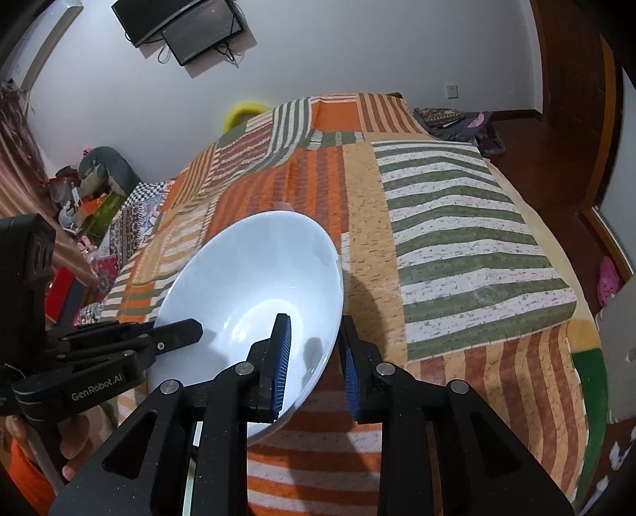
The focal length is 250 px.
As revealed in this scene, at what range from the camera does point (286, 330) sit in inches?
4.28

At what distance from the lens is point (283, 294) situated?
0.558ft

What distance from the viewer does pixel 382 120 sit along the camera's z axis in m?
0.44

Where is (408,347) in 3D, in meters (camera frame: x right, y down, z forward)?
(0.055, 0.046, 0.124)

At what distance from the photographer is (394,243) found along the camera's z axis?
6.76 inches

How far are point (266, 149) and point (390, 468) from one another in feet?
1.85

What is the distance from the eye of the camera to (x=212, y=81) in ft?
3.33

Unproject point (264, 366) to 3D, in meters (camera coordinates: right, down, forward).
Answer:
(-0.017, 0.037, 0.083)

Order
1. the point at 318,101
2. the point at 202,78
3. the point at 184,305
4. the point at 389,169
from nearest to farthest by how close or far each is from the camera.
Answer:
the point at 184,305 → the point at 389,169 → the point at 318,101 → the point at 202,78

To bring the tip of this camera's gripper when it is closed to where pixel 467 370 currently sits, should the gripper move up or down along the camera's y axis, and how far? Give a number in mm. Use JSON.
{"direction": "down", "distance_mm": 18}

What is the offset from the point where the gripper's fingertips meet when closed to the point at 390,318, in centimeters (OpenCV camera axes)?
(4.7, -0.4, 1.1)

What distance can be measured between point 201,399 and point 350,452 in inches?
3.47

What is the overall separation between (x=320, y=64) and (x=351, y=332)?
1431 millimetres

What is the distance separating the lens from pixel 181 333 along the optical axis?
0.496 feet

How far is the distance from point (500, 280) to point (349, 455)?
0.14 metres

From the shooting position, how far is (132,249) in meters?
0.79

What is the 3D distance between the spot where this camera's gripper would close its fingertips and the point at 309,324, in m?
0.02

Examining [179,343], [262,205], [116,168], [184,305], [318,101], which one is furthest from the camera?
[116,168]

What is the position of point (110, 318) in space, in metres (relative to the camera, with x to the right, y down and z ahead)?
(-0.348, 0.095, 0.314)

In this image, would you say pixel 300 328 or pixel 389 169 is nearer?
pixel 300 328

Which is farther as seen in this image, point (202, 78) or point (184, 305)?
point (202, 78)

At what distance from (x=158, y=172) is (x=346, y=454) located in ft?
6.11

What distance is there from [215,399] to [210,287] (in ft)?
0.42

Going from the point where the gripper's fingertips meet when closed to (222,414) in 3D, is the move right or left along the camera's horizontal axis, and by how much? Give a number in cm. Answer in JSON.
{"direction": "left", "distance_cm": 2.6}

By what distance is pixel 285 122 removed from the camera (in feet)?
1.71

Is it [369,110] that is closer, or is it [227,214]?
[227,214]

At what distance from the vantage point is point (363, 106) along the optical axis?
486 millimetres
